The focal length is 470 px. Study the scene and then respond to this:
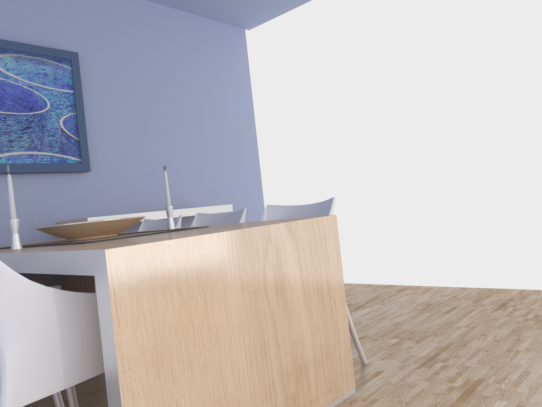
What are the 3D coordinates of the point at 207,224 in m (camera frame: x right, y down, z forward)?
(-0.38, 0.13, 2.84)

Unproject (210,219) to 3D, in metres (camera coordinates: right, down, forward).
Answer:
(-0.36, 0.10, 2.84)

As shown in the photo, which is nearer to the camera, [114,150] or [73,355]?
[73,355]

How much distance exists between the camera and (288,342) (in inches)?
63.7

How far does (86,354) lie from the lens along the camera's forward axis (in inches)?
49.6

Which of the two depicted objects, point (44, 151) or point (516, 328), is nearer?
point (516, 328)

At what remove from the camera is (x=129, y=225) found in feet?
7.25

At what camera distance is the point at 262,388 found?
1511mm

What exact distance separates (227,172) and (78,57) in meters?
1.70

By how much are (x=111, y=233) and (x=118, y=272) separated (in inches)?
42.6

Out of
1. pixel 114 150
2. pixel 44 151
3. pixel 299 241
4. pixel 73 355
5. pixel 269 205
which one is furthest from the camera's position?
pixel 114 150

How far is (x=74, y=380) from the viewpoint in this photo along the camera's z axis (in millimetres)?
1234

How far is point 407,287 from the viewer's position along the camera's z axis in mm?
3862

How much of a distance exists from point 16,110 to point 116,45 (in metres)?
1.05

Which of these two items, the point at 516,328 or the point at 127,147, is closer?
the point at 516,328

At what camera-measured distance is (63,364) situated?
3.98 ft

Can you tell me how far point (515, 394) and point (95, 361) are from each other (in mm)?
1469

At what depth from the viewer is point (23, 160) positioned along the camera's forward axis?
319 centimetres

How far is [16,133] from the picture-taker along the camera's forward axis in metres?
3.17

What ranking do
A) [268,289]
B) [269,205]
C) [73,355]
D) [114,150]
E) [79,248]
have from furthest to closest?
[114,150] > [269,205] > [268,289] > [79,248] > [73,355]

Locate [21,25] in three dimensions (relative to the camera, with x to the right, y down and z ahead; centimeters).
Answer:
(-177, -126, 332)

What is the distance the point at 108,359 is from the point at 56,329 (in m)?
0.16

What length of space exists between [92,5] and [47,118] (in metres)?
1.07
